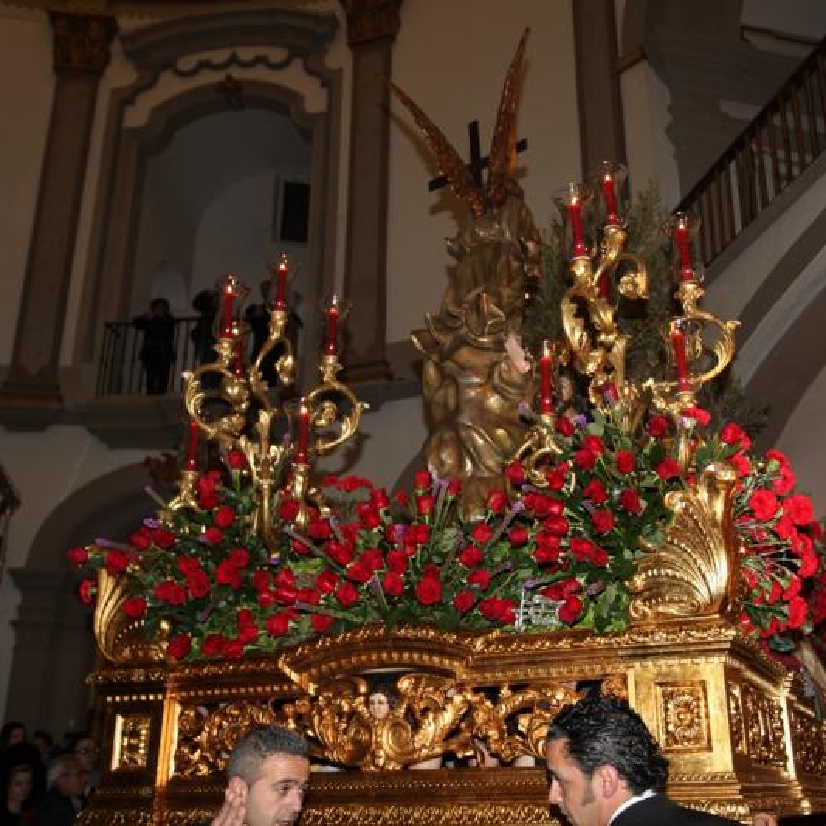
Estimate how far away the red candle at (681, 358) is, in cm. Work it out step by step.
Endpoints: (676, 326), (684, 390)
Real size ≈ 18.1 cm
Size in the image = √((684 - 676)² + (390 - 326)²) = 64 px
Focal length ≈ 1100 px
Depth = focal length · real size / size in the image = 1100 · 18.1 / 64 = 311.1 cm
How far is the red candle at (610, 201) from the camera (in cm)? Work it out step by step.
Endpoints: (607, 172), (614, 225)
Real size ≈ 16.4 cm
Size in the image = √((614 - 607)² + (225 - 172)²) = 53 px
Depth = focal length · real size / size in the image = 1100 · 16.4 / 53 = 340.4 cm
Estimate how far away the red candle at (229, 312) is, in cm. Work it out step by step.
Endpoints: (230, 278), (225, 338)
Real size ≈ 20.6 cm
Size in the image = √((230 - 225)² + (338 - 278)²) = 60 px
Depth = focal length · real size / size in the image = 1100 · 20.6 / 60 = 377.7 cm
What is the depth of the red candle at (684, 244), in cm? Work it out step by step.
Endpoints: (679, 215), (688, 281)
Real size ≈ 19.9 cm
Size in the image = √((688 - 679)² + (281 - 215)²) = 67 px
Depth = focal length · real size / size in the image = 1100 · 19.9 / 67 = 326.7 cm
